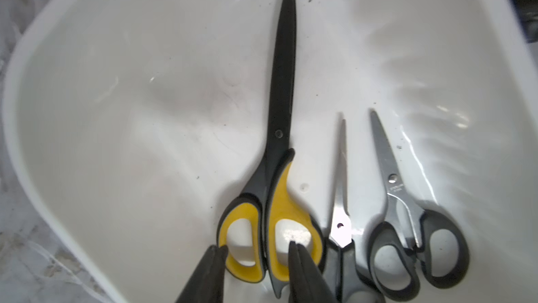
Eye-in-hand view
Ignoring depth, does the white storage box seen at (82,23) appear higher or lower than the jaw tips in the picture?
higher
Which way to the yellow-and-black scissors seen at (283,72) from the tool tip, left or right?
right
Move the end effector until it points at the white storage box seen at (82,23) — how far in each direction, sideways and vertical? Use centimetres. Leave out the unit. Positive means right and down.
-6.1, -8.1
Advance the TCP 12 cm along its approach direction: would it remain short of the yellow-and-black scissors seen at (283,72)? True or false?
false
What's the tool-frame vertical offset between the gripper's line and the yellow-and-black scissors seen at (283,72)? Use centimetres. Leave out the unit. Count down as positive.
-5.5
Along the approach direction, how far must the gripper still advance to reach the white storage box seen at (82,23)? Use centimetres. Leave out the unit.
2.3
